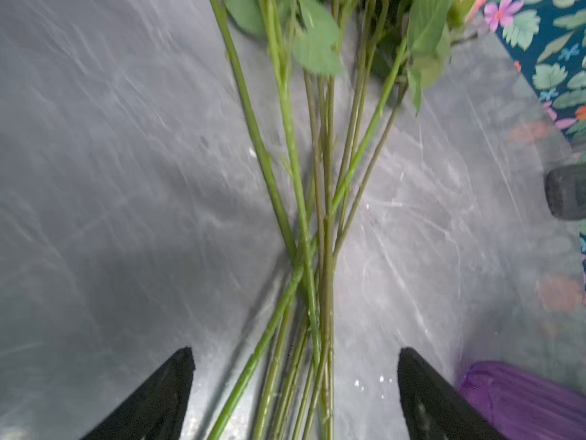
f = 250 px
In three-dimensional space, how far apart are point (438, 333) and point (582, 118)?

744 mm

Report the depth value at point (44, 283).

106 mm

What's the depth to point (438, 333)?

241 mm

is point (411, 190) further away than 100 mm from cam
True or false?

true

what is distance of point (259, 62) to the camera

173 mm

